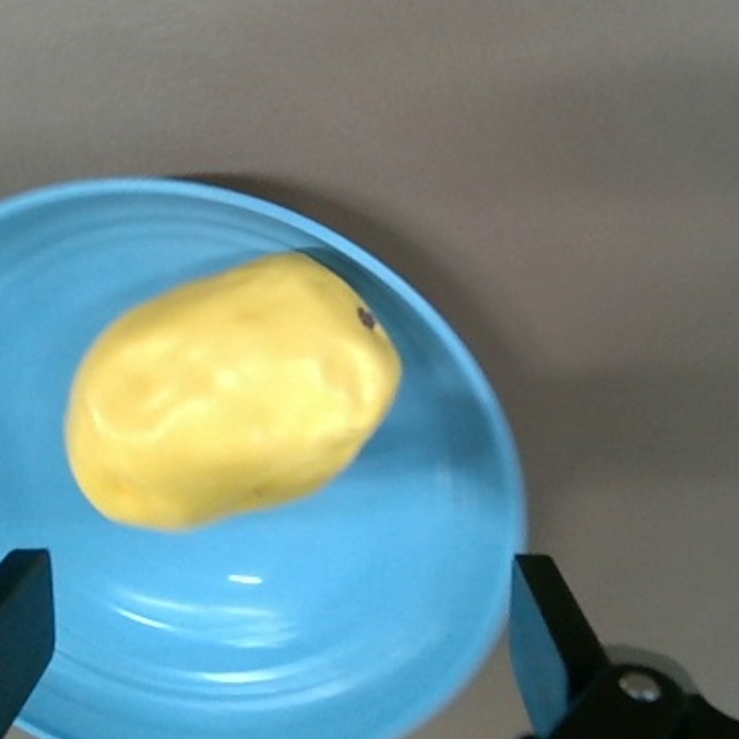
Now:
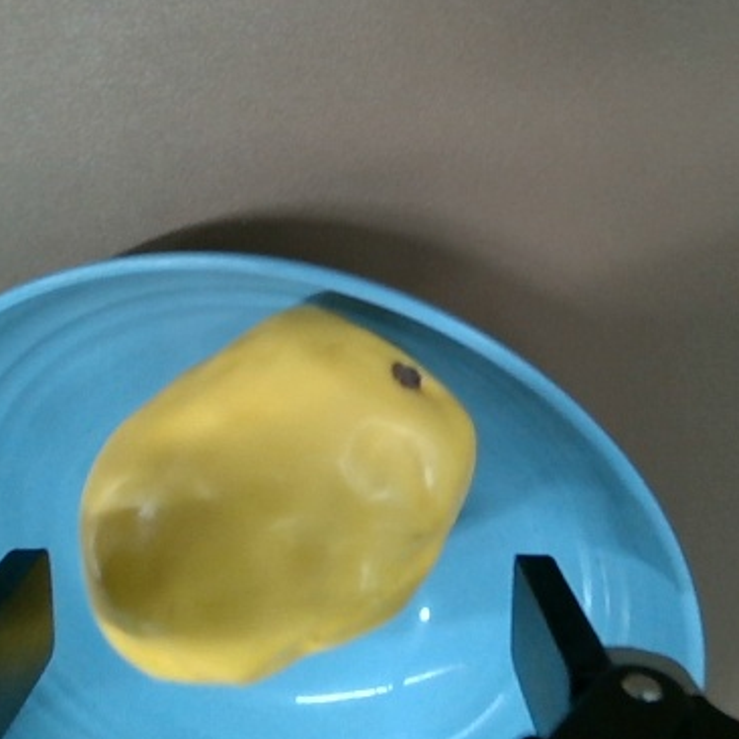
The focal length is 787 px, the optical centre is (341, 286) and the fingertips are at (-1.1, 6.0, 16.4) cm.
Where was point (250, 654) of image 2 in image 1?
[202, 499]
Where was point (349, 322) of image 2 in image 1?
[331, 271]
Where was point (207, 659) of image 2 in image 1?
[165, 498]
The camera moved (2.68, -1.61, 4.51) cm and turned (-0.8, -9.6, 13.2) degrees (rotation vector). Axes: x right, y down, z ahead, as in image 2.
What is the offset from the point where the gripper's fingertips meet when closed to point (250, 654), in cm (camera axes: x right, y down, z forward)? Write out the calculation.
In image 1: (202, 499)
Lens distortion: small
Corrected for the turn = (202, 499) rotated by (0.8, 9.6, -13.2) degrees = (384, 496)
Parallax in y = 496 - 654 = -158 px
Pixels from centre = 496 - 286 = 210 px
Depth = (focal length · move down - pixels from centre · move ahead) / parallax = (787 · (-1.61) - 210 · 4.51) / (-158) = (-1267.07 - 947.1) / (-158) = -2214.17 / (-158) = 14.0 cm
Right of the camera = (x - centre x) · depth / focal length = (250 - 341) · 14.0 / 787 = -1.6 cm
Down from the camera = (y - centre y) · depth / focal length = (654 - 286) · 14.0 / 787 = 6.5 cm
Offset = (right, down, depth) - fingertips = (-1.6, 6.5, 14.0) - (-1.1, 6.0, 16.4) = (-0.5, 0.5, -2.4) cm
Between the fingers? yes
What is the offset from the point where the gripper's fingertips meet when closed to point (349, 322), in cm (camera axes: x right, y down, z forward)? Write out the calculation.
In image 1: (331, 271)
Lens distortion: small
Corrected for the turn = (331, 271) rotated by (0.8, 9.6, -13.2) degrees = (458, 247)
Parallax in x = 458 - 349 = 109 px
Pixels from centre = 458 - 341 = 117 px
Depth = (focal length · move right - pixels from centre · move ahead) / parallax = (787 · 2.68 - 117 · 4.51) / 109 = (2109.16 - 527.67) / 109 = 1581.49 / 109 = 14.5 cm
Right of the camera = (x - centre x) · depth / focal length = (349 - 341) · 14.5 / 787 = 0.1 cm
Down from the camera = (y - centre y) · depth / focal length = (322 - 286) · 14.5 / 787 = 0.7 cm
Offset = (right, down, depth) - fingertips = (0.1, 0.7, 14.5) - (-1.1, 6.0, 16.4) = (1.2, -5.3, -1.9) cm
Between the fingers? no
